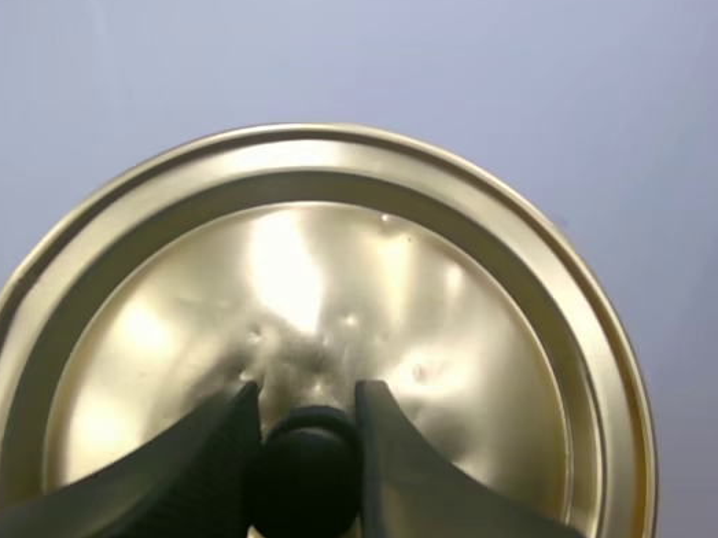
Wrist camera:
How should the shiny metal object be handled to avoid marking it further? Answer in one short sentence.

Hold it gently by the rim and avoid pressing on its thin, dented center.

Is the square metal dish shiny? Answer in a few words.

Yes, but it's round.

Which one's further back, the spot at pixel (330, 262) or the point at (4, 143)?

the point at (4, 143)

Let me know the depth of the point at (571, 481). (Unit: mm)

146 mm

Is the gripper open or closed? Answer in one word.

Open

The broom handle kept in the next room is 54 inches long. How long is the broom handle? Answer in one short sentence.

The broom handle is 54 inches long.

